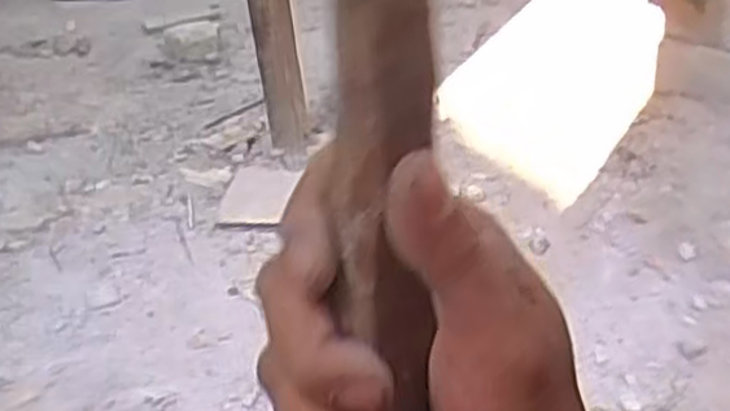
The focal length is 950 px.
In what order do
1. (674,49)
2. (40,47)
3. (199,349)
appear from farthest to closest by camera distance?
(40,47), (674,49), (199,349)

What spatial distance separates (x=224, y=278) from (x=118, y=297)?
0.143 meters

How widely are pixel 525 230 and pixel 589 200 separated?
119 mm

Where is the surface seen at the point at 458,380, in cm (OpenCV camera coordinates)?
(2.6, 4.8, 26.1)

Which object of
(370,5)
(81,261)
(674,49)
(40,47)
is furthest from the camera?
(40,47)

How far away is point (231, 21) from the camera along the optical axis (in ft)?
6.689

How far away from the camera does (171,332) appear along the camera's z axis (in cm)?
124.3

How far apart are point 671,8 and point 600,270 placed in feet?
1.549

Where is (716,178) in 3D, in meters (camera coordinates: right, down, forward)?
(0.541, -0.042, 1.443)

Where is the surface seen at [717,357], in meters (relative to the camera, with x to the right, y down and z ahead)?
(0.430, 0.185, 1.138)

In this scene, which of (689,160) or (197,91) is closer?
(689,160)

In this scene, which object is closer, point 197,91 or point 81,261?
point 81,261

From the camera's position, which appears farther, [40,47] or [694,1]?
[40,47]

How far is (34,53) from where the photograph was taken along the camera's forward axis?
2021 millimetres

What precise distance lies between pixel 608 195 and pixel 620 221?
0.053 m

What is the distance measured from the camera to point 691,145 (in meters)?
1.503

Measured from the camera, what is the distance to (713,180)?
143.6cm

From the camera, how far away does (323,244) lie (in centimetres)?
25.8

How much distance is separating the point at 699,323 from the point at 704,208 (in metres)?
0.264

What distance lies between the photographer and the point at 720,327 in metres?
1.174

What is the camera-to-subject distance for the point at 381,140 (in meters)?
0.253

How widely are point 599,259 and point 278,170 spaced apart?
1.682 feet

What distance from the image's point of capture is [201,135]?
1.648m
